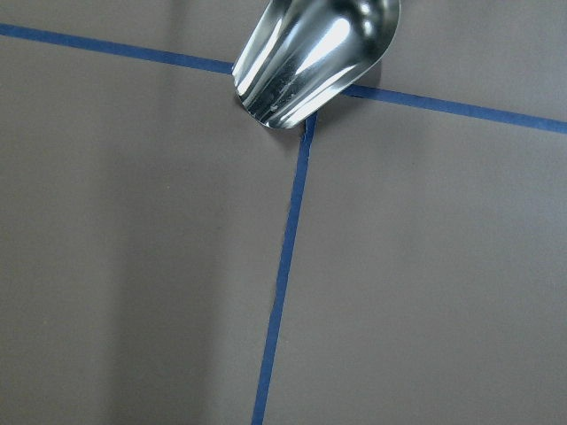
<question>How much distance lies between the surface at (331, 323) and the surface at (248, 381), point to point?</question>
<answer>9.1 centimeters</answer>
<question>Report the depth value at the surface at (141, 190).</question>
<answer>35.8 centimeters</answer>
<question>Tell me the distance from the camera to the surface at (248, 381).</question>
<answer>36.6 centimeters</answer>
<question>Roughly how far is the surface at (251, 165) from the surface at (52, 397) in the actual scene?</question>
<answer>27.4 centimeters</answer>
